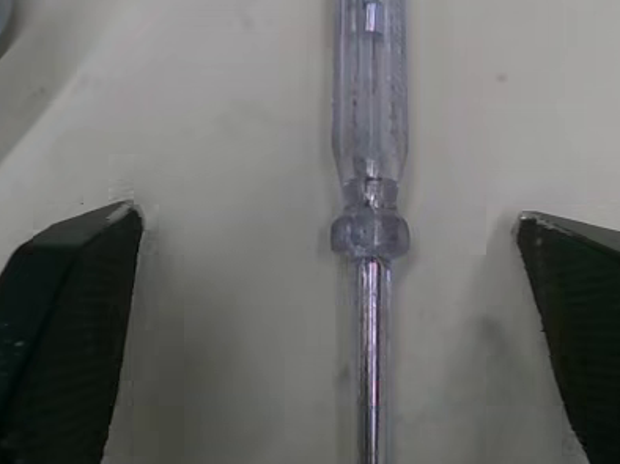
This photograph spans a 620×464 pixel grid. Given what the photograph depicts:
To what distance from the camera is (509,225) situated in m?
0.10

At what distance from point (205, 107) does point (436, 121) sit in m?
0.04

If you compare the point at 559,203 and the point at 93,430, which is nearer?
the point at 93,430

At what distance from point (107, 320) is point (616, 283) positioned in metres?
0.07

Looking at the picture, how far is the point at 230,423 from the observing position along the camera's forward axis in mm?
94

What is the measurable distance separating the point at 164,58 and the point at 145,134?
1.5 cm

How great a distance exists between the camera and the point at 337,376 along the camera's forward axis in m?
0.10

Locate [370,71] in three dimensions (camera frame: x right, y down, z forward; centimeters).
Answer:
(1.0, -2.7, 10.3)

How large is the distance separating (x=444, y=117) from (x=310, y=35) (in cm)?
2.8

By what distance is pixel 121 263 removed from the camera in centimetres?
9.2

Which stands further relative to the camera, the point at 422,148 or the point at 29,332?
the point at 422,148

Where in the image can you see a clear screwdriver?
(372, 101)

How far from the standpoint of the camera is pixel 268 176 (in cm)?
10.3

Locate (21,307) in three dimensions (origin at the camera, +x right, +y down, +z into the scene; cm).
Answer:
(-3.1, 0.8, 6.5)

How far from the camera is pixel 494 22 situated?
0.11m

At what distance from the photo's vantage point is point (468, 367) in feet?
0.32

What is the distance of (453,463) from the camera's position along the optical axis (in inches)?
3.71
